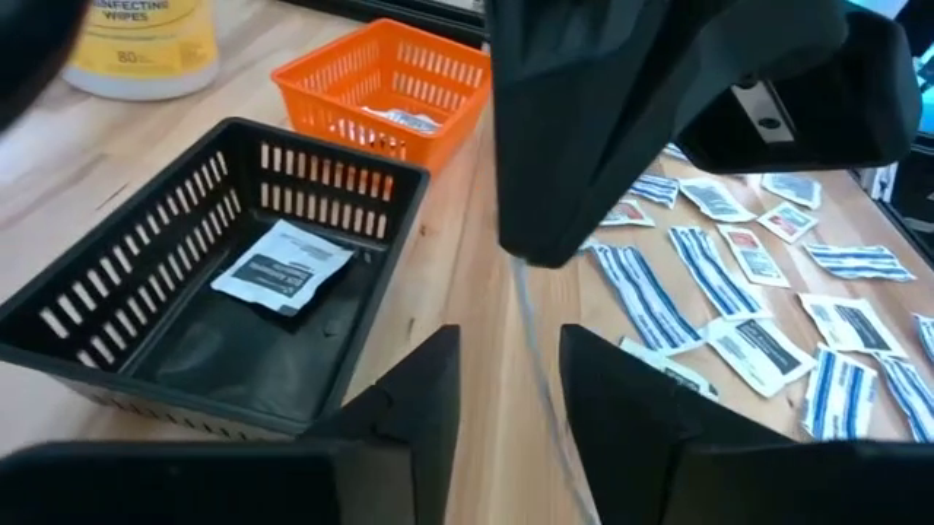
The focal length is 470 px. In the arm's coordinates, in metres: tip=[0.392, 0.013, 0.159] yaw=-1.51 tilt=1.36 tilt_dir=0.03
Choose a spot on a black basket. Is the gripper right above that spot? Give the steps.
Black basket: pixel (180, 355)
Going straight down, the gripper lands at: (513, 349)
Offset right in the picture ≈ -0.126 m
Offset up in the picture ≈ 0.072 m
Picture right, in the arm's axes = (cos(yaw), sin(yaw)) = (cos(-1.51), sin(-1.51)) = (0.061, -0.998)
Picture up, in the arm's axes = (-sin(yaw), cos(yaw)) = (0.998, 0.061)
Move = offset right * picture right + offset up * picture up = -0.126 * (0.061, -0.998) + 0.072 * (0.998, 0.061) = (0.064, 0.130) m
Target = tip + move = (0.392, 0.013) + (0.064, 0.130) = (0.456, 0.143) m
Distance to move = sqrt(0.064^2 + 0.130^2) = 0.145 m
Lined up (within 0.02 m)? 0.145 >= 0.02, so no
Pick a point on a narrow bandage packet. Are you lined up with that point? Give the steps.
Narrow bandage packet: pixel (841, 385)
Going straight down, the gripper lands at: (513, 349)
Offset right in the picture ≈ 0.228 m
Offset up in the picture ≈ 0.116 m (measured in the arm's xy plane; from this camera angle, the point appears below the landing spot)
Picture right, in the arm's axes = (cos(yaw), sin(yaw)) = (cos(-1.51), sin(-1.51)) = (0.061, -0.998)
Picture up, in the arm's axes = (-sin(yaw), cos(yaw)) = (0.998, 0.061)
Move = offset right * picture right + offset up * picture up = 0.228 * (0.061, -0.998) + 0.116 * (0.998, 0.061) = (0.130, -0.220) m
Target = tip + move = (0.392, 0.013) + (0.130, -0.220) = (0.522, -0.207) m
Distance to move = sqrt(0.130^2 + (-0.220)^2) = 0.256 m
Lined up (within 0.02 m)? 0.256 >= 0.02, so no
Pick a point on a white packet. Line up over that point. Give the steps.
White packet: pixel (289, 261)
Going straight down, the gripper lands at: (513, 349)
Offset right in the picture ≈ -0.096 m
Offset up in the picture ≈ 0.130 m
Picture right, in the arm's axes = (cos(yaw), sin(yaw)) = (cos(-1.51), sin(-1.51)) = (0.061, -0.998)
Picture up, in the arm's axes = (-sin(yaw), cos(yaw)) = (0.998, 0.061)
Move = offset right * picture right + offset up * picture up = -0.096 * (0.061, -0.998) + 0.130 * (0.998, 0.061) = (0.124, 0.104) m
Target = tip + move = (0.392, 0.013) + (0.124, 0.104) = (0.516, 0.117) m
Distance to move = sqrt(0.124^2 + 0.104^2) = 0.162 m
Already lined up (within 0.02 m)? 0.162 >= 0.02, so no
